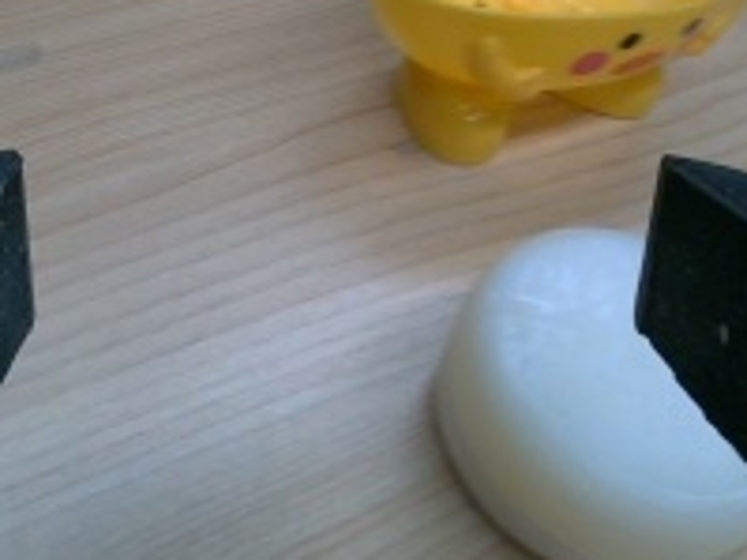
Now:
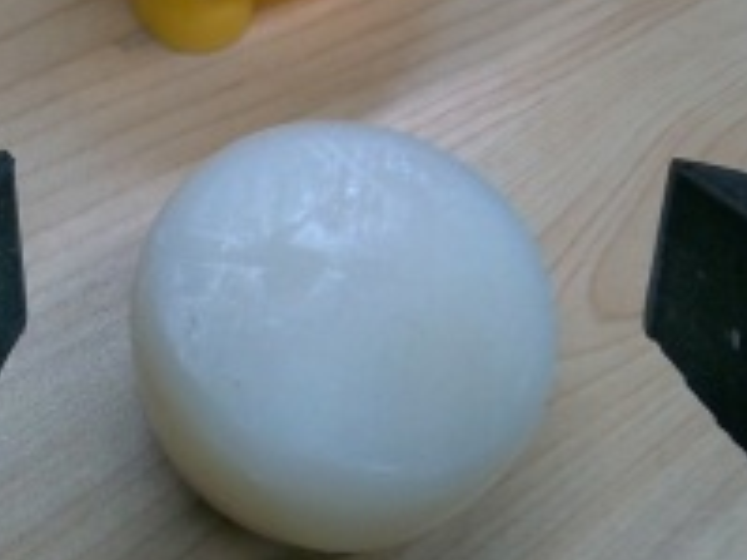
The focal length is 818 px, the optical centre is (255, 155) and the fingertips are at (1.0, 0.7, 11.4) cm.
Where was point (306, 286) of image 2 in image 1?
[607, 349]
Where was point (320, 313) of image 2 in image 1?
[625, 372]
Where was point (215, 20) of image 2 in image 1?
[481, 141]
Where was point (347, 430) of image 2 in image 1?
[657, 459]
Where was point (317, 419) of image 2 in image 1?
[629, 450]
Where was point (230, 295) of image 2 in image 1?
[553, 347]
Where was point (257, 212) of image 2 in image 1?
[566, 289]
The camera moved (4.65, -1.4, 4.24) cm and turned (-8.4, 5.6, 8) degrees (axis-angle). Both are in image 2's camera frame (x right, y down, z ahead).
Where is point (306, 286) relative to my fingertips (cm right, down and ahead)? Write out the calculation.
Same point in image 1: (607, 349)
Lens distortion: small
Corrected for the turn = (607, 349) rotated by (8.4, -5.6, -8) degrees = (524, 179)
Parallax in x = 524 - 306 = 218 px
Pixels from centre = 524 - 255 = 269 px
Depth = (focal length × move right - pixels from centre × move ahead) / parallax = (818 × 4.65 - 269 × 4.24) / 218 = (3803.7 - 1140.56) / 218 = 2663.14 / 218 = 12.2 cm
Right of the camera = (x - centre x) × depth / focal length = (306 - 255) × 12.2 / 818 = 0.8 cm
Down from the camera = (y - centre y) × depth / focal length = (286 - 155) × 12.2 / 818 = 2.0 cm
From the fingertips = (right, down, depth) - fingertips = (0.8, 2.0, 12.2) - (1.0, 0.7, 11.4) = (-0.2, 1.3, 0.8) cm
Between the fingers? maybe
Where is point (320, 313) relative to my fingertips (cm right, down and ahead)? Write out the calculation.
Same point in image 1: (625, 372)
Lens distortion: small
Corrected for the turn = (625, 372) rotated by (8.4, -5.6, -8) degrees = (542, 198)
Parallax in x = 542 - 320 = 222 px
Pixels from centre = 542 - 255 = 287 px
Depth = (focal length × move right - pixels from centre × move ahead) / parallax = (818 × 4.65 - 287 × 4.24) / 222 = (3803.7 - 1216.88) / 222 = 2586.82 / 222 = 11.7 cm
Right of the camera = (x - centre x) × depth / focal length = (320 - 255) × 11.7 / 818 = 0.9 cm
Down from the camera = (y - centre y) × depth / focal length = (313 - 155) × 11.7 / 818 = 2.3 cm
From the fingertips = (right, down, depth) - fingertips = (0.9, 2.3, 11.7) - (1.0, 0.7, 11.4) = (-0.1, 1.6, 0.3) cm
Between the fingers? maybe
